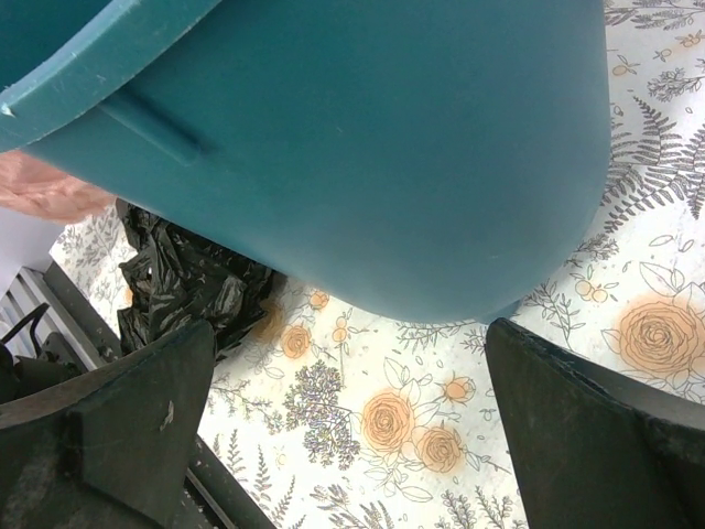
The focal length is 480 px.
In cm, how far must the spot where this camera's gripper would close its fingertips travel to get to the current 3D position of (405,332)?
19.7

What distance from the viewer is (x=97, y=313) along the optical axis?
572 millimetres

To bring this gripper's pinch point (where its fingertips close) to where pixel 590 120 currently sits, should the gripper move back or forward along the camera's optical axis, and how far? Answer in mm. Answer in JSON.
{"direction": "forward", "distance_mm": 49}

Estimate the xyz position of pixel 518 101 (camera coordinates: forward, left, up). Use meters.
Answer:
(0.149, -0.052, 0.051)

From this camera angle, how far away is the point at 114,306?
1.822 feet

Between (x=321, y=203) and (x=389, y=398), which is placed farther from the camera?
(x=389, y=398)

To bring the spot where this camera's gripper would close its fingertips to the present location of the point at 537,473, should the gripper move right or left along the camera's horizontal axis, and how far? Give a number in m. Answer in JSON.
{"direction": "right", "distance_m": 0.043}

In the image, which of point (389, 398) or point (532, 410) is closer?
point (532, 410)

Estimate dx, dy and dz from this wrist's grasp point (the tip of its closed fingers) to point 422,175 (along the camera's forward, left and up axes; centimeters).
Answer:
(0.4, -2.3, 4.8)

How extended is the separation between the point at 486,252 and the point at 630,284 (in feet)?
0.400

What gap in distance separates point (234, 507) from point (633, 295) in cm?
32.0

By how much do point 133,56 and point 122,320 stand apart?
0.389 metres

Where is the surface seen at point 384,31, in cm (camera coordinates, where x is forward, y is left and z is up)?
(10.9, -0.7, 5.3)

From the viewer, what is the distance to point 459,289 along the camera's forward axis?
23.4 centimetres

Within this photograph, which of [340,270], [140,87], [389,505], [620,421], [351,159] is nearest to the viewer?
[620,421]

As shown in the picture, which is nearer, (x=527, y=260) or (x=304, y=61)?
(x=304, y=61)

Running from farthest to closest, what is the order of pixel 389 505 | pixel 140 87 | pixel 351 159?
pixel 389 505 > pixel 351 159 > pixel 140 87

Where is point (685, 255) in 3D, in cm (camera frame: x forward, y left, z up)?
(26.5, -18.7, 0.5)

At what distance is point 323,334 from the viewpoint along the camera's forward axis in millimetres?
379

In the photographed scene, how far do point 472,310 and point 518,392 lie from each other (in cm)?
14.4

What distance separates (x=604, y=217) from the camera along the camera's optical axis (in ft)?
0.971

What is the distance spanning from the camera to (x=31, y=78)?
9.2 cm

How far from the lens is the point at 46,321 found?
2.046 feet

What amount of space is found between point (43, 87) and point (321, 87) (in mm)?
57

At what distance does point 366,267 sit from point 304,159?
0.252ft

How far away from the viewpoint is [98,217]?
659 mm

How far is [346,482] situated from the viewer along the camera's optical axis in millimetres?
321
